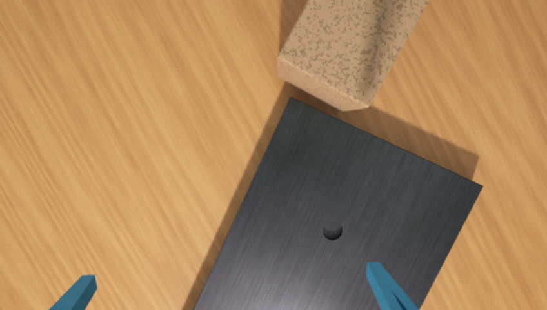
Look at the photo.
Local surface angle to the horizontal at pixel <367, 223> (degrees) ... 0
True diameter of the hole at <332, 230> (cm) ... 1.3
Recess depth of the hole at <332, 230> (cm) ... 0.4
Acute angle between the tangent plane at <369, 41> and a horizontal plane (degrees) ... 0
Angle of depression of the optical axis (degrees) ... 85
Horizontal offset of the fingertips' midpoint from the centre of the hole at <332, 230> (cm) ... 5.4
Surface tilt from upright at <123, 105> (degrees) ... 90
